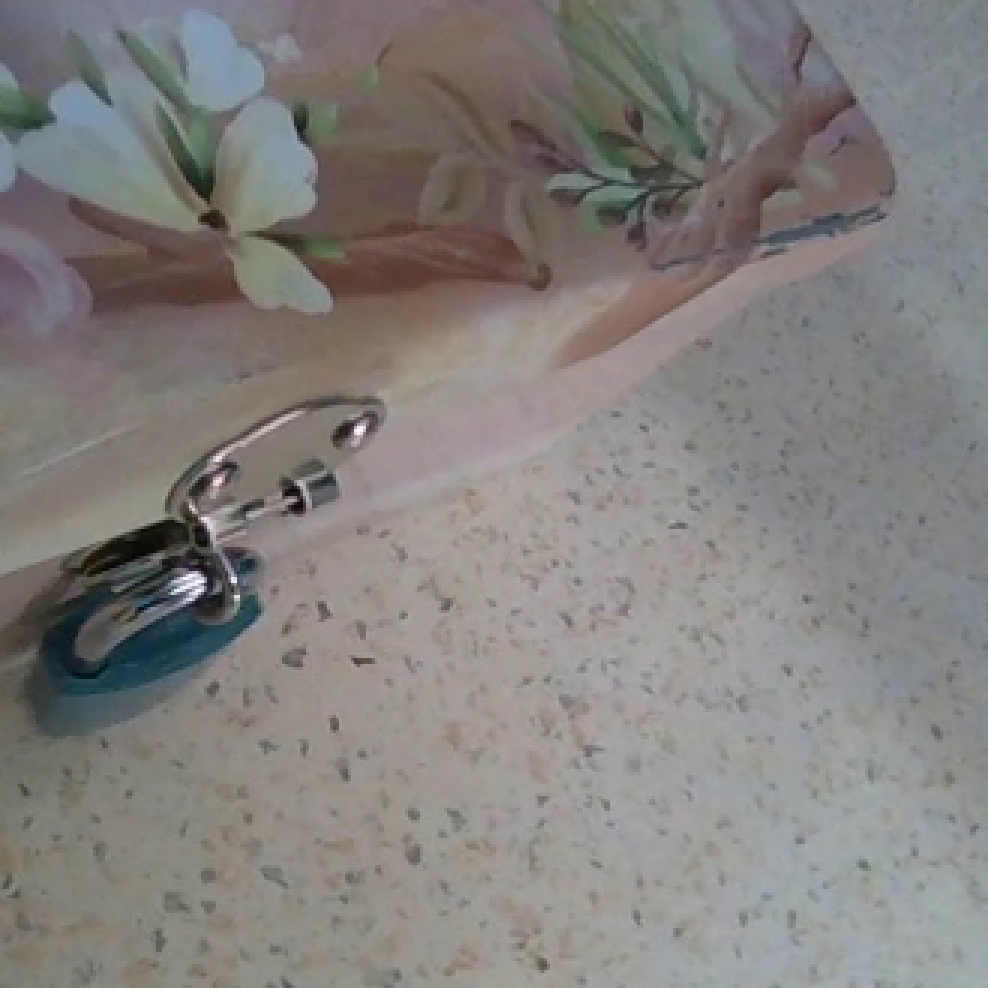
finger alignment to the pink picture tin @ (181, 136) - Left 1.0 in / up 2.1 in.
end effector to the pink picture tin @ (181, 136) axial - 1.3 in.
